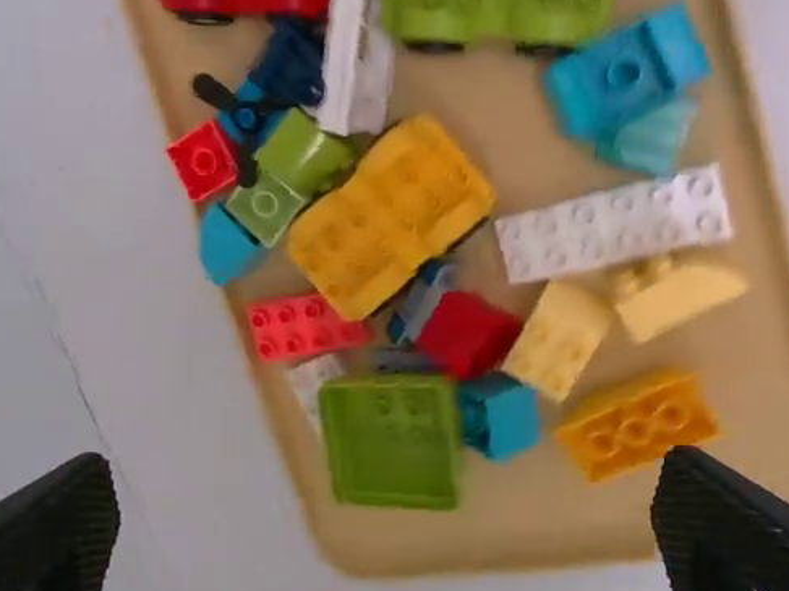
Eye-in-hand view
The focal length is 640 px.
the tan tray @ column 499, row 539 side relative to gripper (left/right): right
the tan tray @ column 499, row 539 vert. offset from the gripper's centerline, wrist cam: down by 8.4 inches
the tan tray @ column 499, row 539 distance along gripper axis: 6.6 inches
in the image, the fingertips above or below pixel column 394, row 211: below
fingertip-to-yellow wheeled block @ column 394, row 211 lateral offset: right by 0.2 inches
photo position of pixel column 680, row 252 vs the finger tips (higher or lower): higher
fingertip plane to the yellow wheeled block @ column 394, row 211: 8.1 inches
